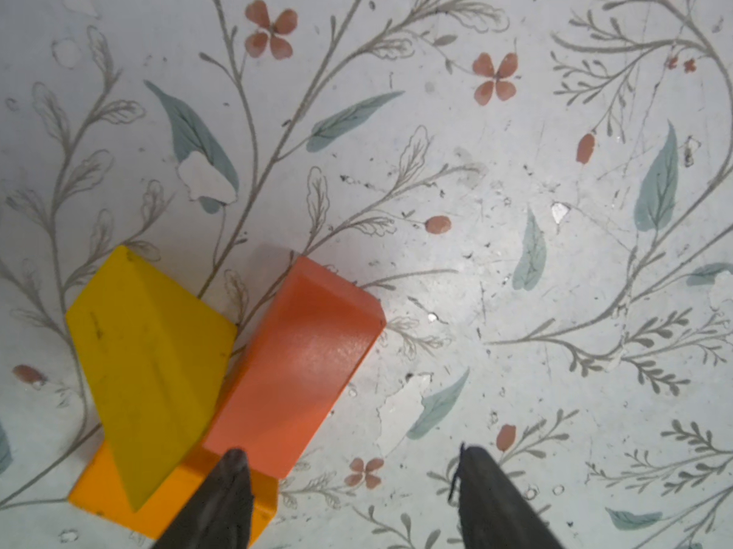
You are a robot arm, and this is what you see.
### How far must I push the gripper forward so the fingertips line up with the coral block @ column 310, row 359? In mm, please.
About 30 millimeters.

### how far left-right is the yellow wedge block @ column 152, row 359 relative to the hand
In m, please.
For the yellow wedge block @ column 152, row 359: 0.051 meters to the left.

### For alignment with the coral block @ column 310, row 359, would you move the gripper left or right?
Left, that's it.

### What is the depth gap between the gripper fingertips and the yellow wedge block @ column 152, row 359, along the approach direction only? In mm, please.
Approximately 19 millimeters.

